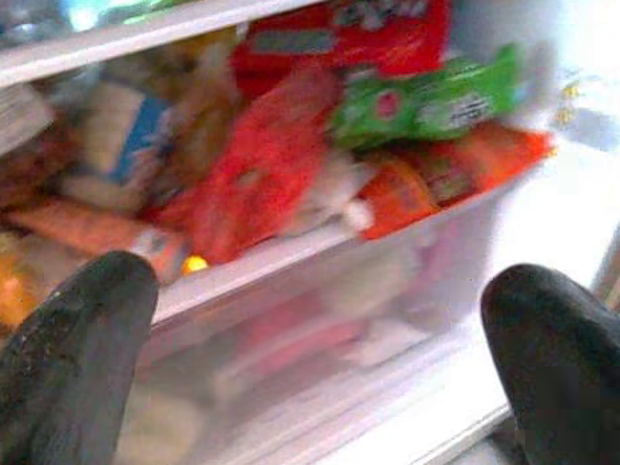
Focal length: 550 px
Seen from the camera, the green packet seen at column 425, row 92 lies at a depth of 49 centimeters.
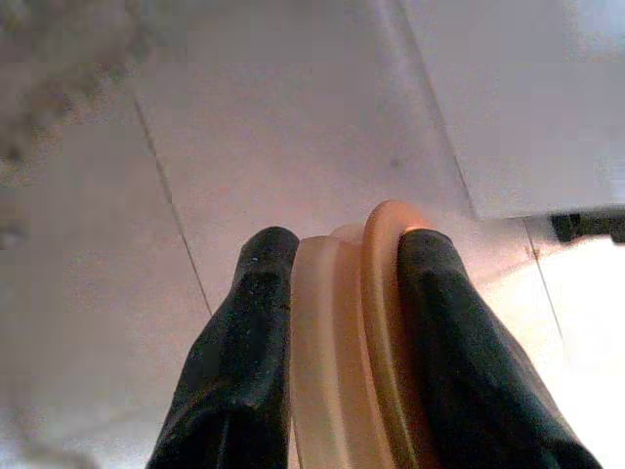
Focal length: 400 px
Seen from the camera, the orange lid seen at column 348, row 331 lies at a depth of 7 centimeters.
